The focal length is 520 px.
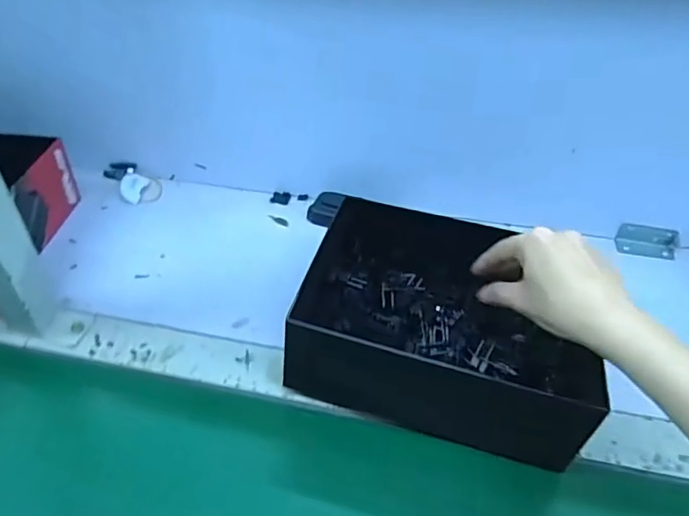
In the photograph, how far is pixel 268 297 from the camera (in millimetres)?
537

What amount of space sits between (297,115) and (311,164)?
64 millimetres

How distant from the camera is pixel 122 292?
0.529 metres

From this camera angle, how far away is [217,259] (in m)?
0.583

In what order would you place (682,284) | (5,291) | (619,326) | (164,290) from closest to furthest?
(619,326), (5,291), (164,290), (682,284)

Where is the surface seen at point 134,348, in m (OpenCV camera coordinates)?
(-0.198, 0.085, 0.475)

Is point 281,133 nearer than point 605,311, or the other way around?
point 605,311

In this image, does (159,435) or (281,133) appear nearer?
(159,435)

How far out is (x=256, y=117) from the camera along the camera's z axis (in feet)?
2.118

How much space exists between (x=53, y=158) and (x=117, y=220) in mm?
100

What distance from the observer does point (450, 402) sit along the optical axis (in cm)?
41.9

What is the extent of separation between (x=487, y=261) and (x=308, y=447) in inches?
8.65

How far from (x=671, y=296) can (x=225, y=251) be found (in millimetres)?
486

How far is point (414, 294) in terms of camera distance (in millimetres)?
510

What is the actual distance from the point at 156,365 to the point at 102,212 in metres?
0.261

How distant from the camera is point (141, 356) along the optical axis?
0.469m

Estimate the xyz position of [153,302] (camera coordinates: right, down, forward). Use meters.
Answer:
(-0.198, 0.046, 0.524)

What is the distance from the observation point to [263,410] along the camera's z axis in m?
0.448

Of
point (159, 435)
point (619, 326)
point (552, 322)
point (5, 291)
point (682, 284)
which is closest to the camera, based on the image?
point (619, 326)

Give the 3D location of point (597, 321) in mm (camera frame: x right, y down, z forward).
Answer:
(148, 38, 319)

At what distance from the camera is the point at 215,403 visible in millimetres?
459

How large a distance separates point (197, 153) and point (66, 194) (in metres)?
0.167

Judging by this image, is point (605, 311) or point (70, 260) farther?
point (70, 260)
